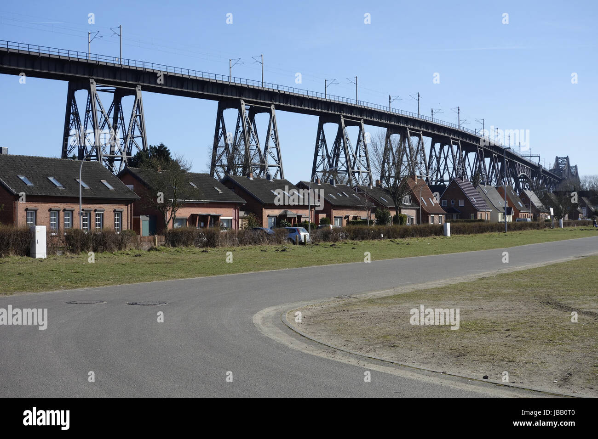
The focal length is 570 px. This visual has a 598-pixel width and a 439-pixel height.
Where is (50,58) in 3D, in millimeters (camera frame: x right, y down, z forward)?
(-22531, -14638, 52188)

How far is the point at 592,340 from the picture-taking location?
8.73m

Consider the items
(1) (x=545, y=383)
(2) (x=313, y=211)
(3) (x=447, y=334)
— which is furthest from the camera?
(2) (x=313, y=211)

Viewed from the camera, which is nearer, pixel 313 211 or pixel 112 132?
pixel 112 132

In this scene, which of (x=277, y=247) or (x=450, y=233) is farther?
(x=450, y=233)

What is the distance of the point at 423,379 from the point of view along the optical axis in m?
7.00

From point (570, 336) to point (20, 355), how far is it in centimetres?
826

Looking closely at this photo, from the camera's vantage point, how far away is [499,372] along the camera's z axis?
7195mm

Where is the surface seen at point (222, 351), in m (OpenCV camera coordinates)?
(-1.14, 1.97, 8.59)

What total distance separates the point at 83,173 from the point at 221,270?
2644 cm

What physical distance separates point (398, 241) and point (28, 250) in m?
29.8

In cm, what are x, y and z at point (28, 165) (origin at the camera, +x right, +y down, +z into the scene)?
(-1968, -393, 4178)

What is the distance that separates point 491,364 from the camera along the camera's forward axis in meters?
7.60

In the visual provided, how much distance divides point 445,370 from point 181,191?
136ft

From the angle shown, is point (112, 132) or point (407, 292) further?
point (112, 132)

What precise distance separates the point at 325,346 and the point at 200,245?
81.2 ft

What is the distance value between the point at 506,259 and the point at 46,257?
71.3 feet

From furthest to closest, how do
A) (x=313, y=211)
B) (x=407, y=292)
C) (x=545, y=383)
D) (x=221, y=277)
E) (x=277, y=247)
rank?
1. (x=313, y=211)
2. (x=277, y=247)
3. (x=221, y=277)
4. (x=407, y=292)
5. (x=545, y=383)

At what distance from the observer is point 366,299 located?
15016 mm

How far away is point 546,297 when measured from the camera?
1376 cm

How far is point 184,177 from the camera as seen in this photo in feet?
157

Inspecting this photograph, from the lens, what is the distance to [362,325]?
429 inches

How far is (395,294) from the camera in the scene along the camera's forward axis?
15.9 metres
